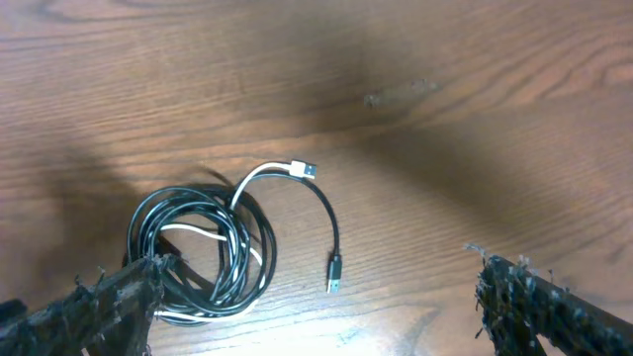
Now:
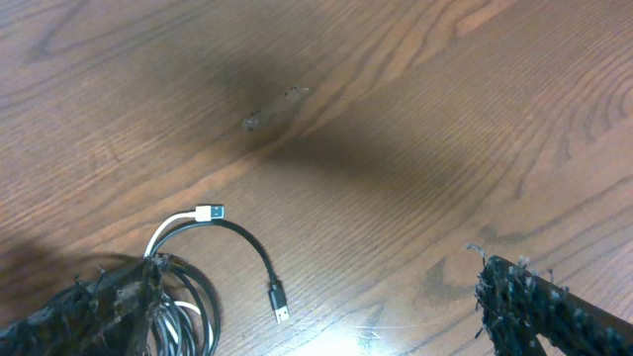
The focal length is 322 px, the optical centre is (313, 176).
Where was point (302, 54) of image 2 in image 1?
[440, 51]
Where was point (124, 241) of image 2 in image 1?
[227, 164]
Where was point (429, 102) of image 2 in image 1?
[551, 137]
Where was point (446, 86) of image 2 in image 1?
[574, 128]
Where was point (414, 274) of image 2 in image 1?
hidden
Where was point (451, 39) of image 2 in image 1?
[597, 82]
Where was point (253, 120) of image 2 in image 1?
[375, 97]
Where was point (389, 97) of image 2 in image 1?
[511, 119]
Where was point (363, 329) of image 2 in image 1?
[413, 324]
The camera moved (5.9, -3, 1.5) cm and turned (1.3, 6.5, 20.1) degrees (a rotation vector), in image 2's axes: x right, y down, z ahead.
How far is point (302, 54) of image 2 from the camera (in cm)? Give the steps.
In image 1: (440, 51)
Lens distortion: small
Corrected for the turn = (440, 51) rotated by (-1.3, -6.5, -20.1) degrees = (352, 34)
Disparity in x = 352 - 302 = 50 px
Pixels from centre = 352 - 313 = 39 px
Depth = (focal length × move right - pixels from centre × move ahead) / disparity = (322 × 5.9 - 39 × 1.5) / 50 = (1899.8 - 58.5) / 50 = 1841.3 / 50 = 36.8 cm
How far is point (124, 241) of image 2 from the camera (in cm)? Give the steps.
In image 1: (227, 164)
Lens distortion: small
Corrected for the turn = (227, 164) rotated by (-1.3, -6.5, -20.1) degrees = (190, 209)
Disparity in x = 190 - 124 = 66 px
Pixels from centre = 190 - 313 = -123 px
Depth = (focal length × move right - pixels from centre × move ahead) / disparity = (322 × 5.9 - (-123) × 1.5) / 66 = (1899.8 - (-184.5)) / 66 = 2084.3 / 66 = 31.6 cm
